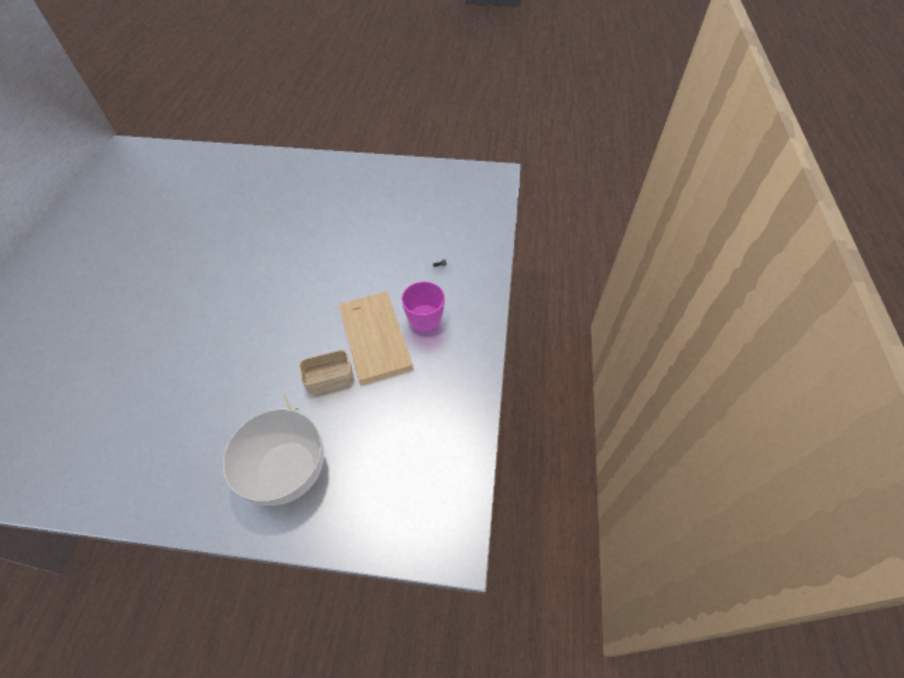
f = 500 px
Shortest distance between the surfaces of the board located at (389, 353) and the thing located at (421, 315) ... 1.9 cm
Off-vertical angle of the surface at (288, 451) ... 89 degrees
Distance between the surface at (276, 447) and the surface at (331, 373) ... 16.9 cm
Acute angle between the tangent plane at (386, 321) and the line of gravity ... 90 degrees
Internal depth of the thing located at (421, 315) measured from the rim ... 6.3 cm
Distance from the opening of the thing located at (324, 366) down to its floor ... 3.7 cm
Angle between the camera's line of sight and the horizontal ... 55 degrees
